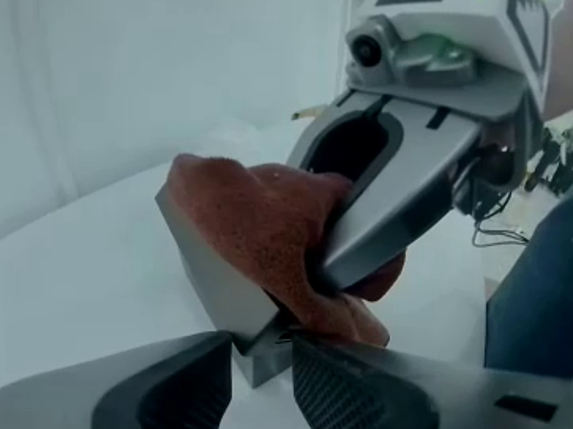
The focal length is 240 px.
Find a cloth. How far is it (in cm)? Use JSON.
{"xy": [286, 223], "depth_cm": 8.6}
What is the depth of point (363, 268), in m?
0.10
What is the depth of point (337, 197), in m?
0.10
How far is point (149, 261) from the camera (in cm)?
27.4
